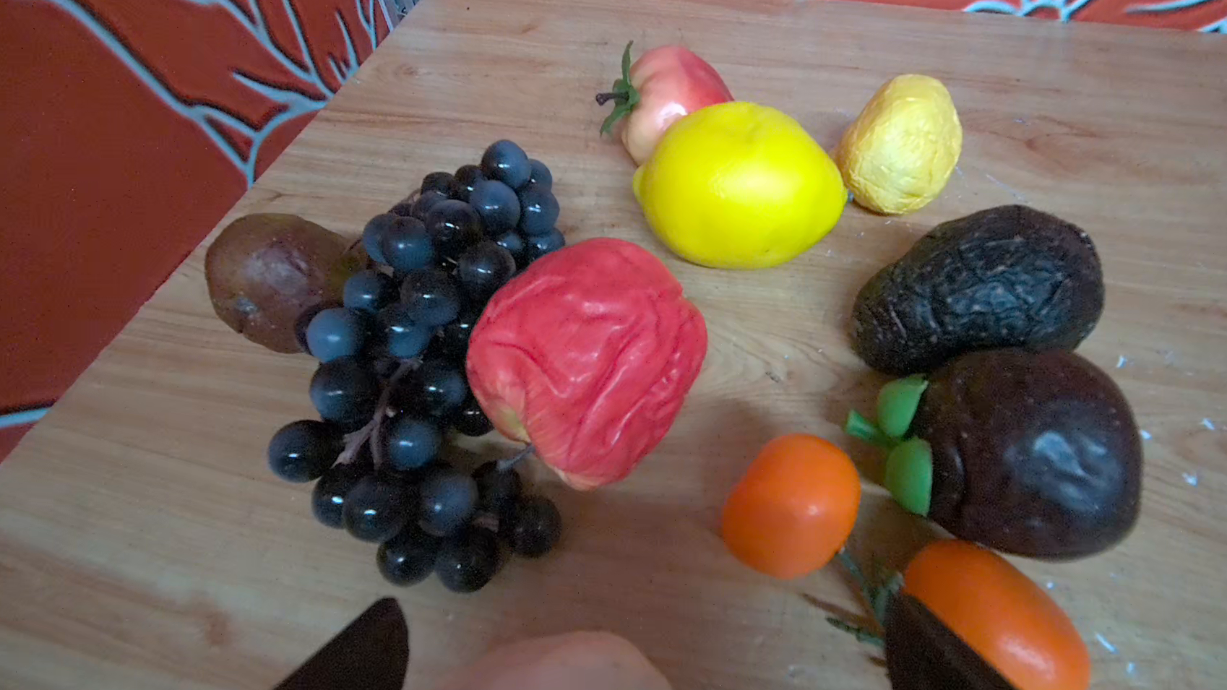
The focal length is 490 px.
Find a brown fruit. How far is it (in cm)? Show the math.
Pixel: (268, 281)
Edges: (241, 333), (306, 220)
Size in pixels = √((306 − 241)² + (333 − 220)²) = 130 px
Real size ≈ 4.6 cm
Distance = focal length × real size ÷ size in pixels = 490 × 4.6 ÷ 130 = 17.3 cm
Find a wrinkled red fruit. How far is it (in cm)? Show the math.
Pixel: (587, 362)
Edges: (501, 287), (675, 417)
Size in pixels = √((675 − 501)² + (417 − 287)²) = 217 px
Real size ≈ 6.4 cm
Distance = focal length × real size ÷ size in pixels = 490 × 6.4 ÷ 217 = 14.5 cm
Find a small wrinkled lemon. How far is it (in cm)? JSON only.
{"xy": [901, 145], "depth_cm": 21.4}
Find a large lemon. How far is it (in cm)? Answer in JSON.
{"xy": [740, 186], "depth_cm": 18.6}
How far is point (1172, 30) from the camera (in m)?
0.35
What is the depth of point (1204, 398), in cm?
19.4
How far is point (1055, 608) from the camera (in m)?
0.13
